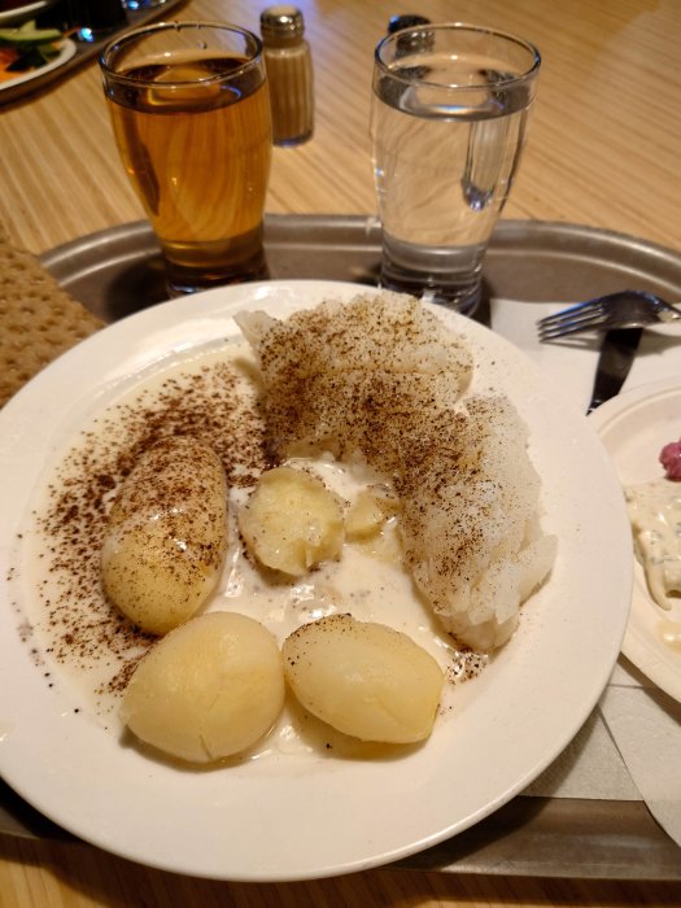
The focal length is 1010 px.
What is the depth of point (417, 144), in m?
0.457
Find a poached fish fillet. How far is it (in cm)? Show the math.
Location: (415, 446)
Opposite edges: (309, 311), (527, 597)
Apparent size = √((527 − 309)² + (597 − 311)²) = 360 px
Real size ≈ 13.9 cm
Distance = focal length × real size / apparent size = 1010 × 13.9 / 360 = 39.0 cm
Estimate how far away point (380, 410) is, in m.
0.399
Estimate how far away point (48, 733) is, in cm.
31.7
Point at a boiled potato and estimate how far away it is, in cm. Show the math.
Location: (166, 535)
Opposite edges: (145, 628), (190, 439)
Apparent size = √((190 − 145)² + (628 − 439)²) = 194 px
Real size ≈ 7.0 cm
Distance = focal length × real size / apparent size = 1010 × 7.0 / 194 = 36.4 cm
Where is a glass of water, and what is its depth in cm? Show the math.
Location: (446, 151)
Opposite edges: (428, 298), (462, 26)
Apparent size = √((462 − 428)² + (298 − 26)²) = 274 px
Real size ≈ 12.6 cm
Distance = focal length × real size / apparent size = 1010 × 12.6 / 274 = 46.4 cm
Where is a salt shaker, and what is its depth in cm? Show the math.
Location: (288, 74)
Opposite edges: (280, 5), (296, 144)
Apparent size = √((296 − 280)² + (144 − 5)²) = 140 px
Real size ≈ 8.0 cm
Distance = focal length × real size / apparent size = 1010 × 8.0 / 140 = 57.7 cm
